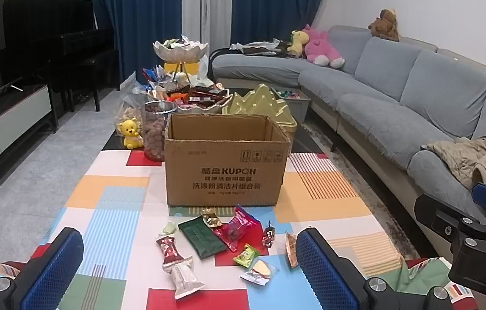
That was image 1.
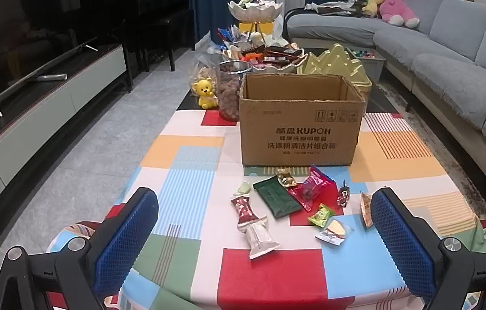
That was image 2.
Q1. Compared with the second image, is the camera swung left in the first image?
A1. No

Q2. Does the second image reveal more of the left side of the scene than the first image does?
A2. Yes

